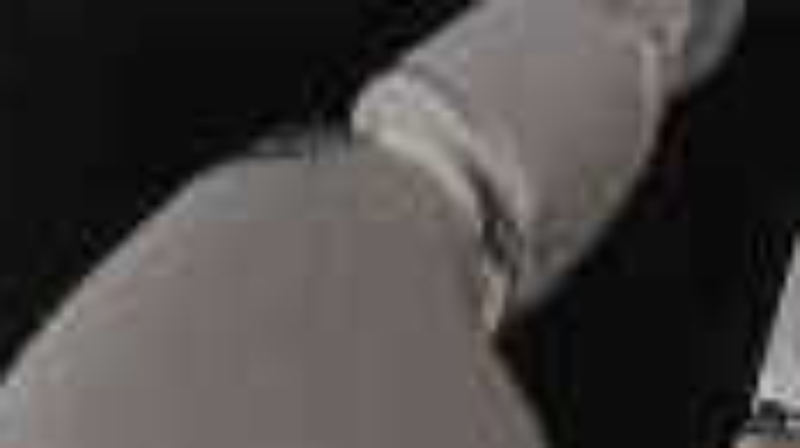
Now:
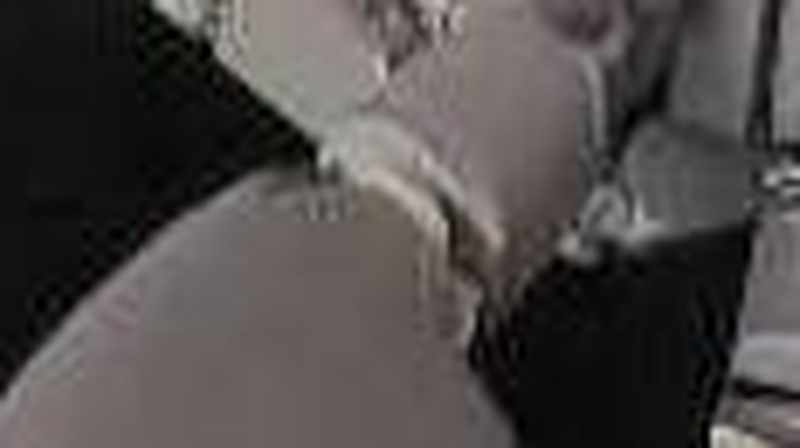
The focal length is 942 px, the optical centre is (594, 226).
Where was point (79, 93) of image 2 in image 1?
out of view
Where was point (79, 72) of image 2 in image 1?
out of view
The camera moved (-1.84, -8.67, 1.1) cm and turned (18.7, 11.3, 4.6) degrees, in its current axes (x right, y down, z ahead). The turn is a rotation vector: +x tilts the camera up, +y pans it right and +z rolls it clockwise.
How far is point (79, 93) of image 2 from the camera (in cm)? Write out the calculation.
Same point in image 1: out of view, so can't triangulate
Estimated depth ≈ 87.1 cm
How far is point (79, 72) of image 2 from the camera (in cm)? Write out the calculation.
Same point in image 1: out of view, so can't triangulate
Estimated depth ≈ 89.0 cm
